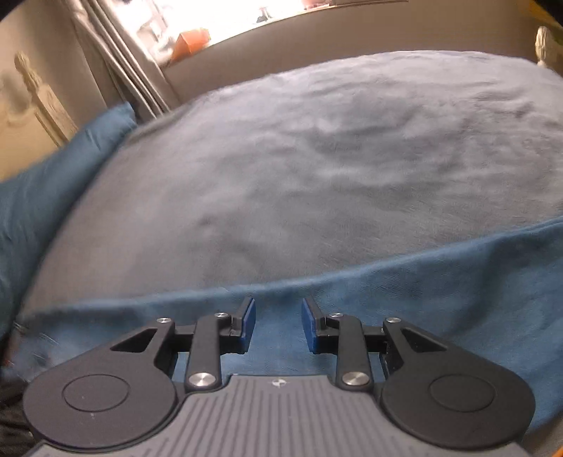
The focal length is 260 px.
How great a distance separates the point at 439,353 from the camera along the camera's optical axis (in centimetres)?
6.6

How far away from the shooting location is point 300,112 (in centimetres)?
38.2

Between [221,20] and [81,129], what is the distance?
116.9cm

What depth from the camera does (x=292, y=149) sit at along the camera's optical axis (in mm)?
316

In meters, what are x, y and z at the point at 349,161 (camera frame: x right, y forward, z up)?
(0.074, 0.266, 0.086)

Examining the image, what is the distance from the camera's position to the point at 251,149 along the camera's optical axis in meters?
0.353

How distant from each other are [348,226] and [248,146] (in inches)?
8.71

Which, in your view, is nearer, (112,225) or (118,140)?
(112,225)

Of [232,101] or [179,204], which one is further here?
[232,101]

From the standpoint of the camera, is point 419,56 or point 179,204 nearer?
point 179,204

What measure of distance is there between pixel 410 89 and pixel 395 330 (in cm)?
40.4

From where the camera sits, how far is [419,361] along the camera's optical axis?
63mm

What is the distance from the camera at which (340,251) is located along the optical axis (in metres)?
0.203

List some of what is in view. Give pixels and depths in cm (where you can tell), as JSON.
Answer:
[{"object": "pillow", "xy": [52, 186]}, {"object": "carved headboard", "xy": [51, 109]}, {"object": "jeans", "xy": [422, 281], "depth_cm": 15.4}]

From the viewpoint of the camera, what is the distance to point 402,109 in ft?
0.984

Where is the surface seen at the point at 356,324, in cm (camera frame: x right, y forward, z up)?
(2.7, 8.8, -3.0)

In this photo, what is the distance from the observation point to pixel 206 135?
0.462m

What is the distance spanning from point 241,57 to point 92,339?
139.6 cm
